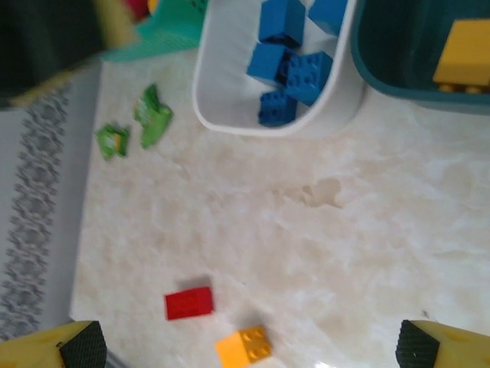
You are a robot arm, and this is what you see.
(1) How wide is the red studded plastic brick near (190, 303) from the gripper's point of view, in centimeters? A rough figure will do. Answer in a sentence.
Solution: For the red studded plastic brick near (190, 303), the width is 3 cm.
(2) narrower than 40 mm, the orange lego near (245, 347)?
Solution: yes
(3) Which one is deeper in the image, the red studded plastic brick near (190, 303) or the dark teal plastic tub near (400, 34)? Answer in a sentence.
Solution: In terms of distance to the camera, between the dark teal plastic tub near (400, 34) and the red studded plastic brick near (190, 303) the larger belongs to the red studded plastic brick.
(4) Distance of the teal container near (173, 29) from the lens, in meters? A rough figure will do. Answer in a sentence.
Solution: The teal container near (173, 29) appears at a camera distance of 0.36 m.
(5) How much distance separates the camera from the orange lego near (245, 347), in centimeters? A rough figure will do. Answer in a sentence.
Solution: The estimated depth of the orange lego near (245, 347) from the camera is 31 cm.
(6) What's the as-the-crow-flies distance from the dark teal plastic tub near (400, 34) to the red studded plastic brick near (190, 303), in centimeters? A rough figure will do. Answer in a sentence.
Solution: As the crow flies, the dark teal plastic tub near (400, 34) to the red studded plastic brick near (190, 303) is 32 cm.
